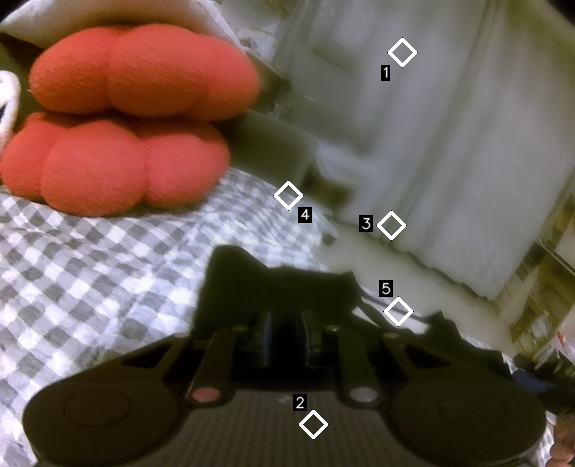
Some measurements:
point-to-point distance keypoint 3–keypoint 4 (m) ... 1.35
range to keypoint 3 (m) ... 1.64
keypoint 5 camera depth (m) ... 0.30
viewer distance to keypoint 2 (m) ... 0.05
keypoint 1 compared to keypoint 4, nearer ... keypoint 4
